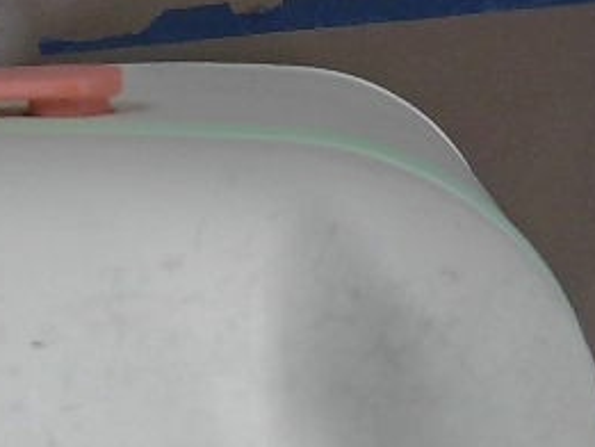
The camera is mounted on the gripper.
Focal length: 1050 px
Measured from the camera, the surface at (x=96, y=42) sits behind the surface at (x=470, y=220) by 16 cm.
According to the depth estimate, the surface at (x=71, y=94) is 18 cm from the camera.
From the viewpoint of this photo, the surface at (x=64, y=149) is 16 cm away.
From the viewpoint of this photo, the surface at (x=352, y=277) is 15 cm away.
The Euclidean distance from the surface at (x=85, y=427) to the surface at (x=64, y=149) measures 4 cm.
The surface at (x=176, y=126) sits 17 cm from the camera.
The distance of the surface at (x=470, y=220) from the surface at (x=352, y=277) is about 2 cm.
